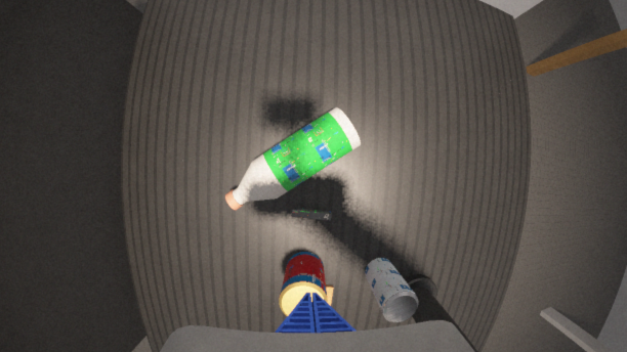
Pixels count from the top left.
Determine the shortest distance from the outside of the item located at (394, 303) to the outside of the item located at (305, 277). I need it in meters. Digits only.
0.076
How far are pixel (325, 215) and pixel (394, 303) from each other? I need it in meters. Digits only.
0.177
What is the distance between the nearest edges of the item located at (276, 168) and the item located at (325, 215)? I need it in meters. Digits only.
0.032
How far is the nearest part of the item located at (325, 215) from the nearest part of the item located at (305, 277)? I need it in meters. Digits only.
0.062
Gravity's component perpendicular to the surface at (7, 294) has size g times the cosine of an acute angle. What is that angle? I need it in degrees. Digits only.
90
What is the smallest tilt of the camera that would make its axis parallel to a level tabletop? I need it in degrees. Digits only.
87
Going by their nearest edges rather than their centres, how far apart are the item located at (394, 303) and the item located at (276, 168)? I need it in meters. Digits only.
0.186
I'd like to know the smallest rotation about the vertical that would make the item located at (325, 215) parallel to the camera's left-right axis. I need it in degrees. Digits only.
6
